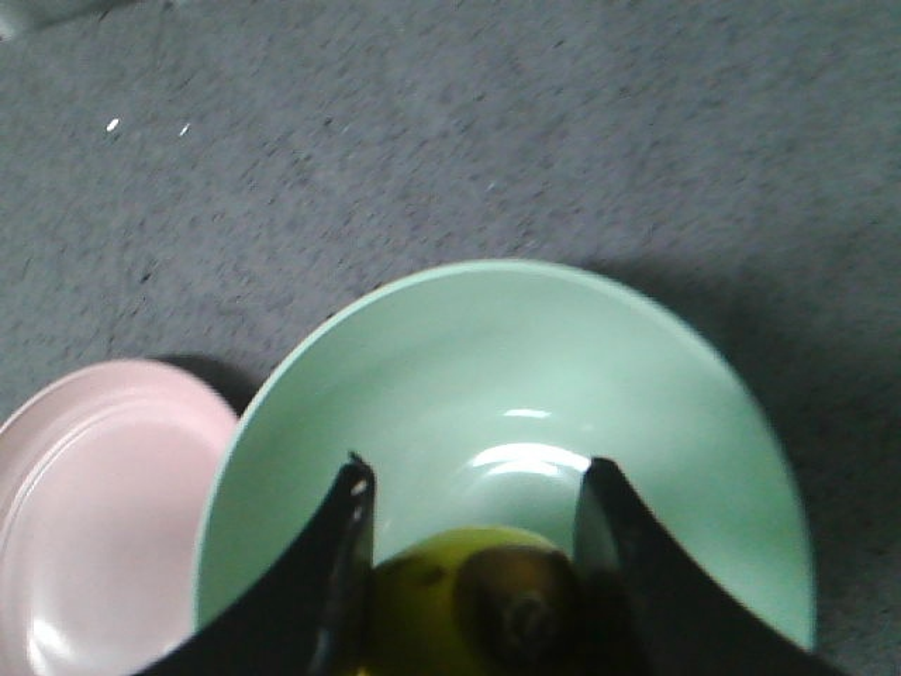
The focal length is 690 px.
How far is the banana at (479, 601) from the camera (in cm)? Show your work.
Actual size ≈ 2.3 cm
Opposite edges: (369, 601), (579, 601)
Apparent size = 579 - 369 = 210 px
Distance from the camera = focal length × actual size / apparent size = 690 × 2.3 / 210 = 7.6 cm
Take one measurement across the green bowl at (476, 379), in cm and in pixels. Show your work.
Actual size ≈ 17.9 cm
Opposite edges: (237, 437), (783, 458)
Apparent size = √((783 - 237)² + (458 - 437)²) = 546 px
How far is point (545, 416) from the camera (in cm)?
29.5
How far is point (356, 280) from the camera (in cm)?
36.5
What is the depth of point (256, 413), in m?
0.250
